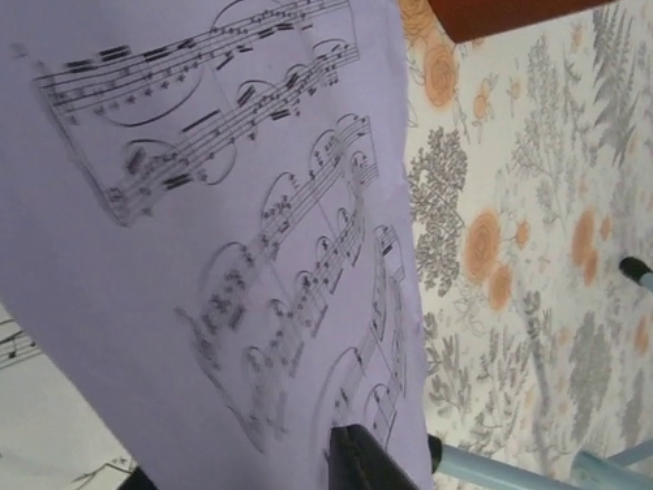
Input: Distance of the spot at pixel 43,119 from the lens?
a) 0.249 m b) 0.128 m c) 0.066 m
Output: b
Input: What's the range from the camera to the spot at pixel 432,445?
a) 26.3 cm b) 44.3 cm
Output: a
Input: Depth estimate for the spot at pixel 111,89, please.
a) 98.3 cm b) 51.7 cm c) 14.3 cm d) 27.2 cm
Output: c
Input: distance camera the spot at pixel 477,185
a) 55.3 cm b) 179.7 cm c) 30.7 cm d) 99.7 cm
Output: c
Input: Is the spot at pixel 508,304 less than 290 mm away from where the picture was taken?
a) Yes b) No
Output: b
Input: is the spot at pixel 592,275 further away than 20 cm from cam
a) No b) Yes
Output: b
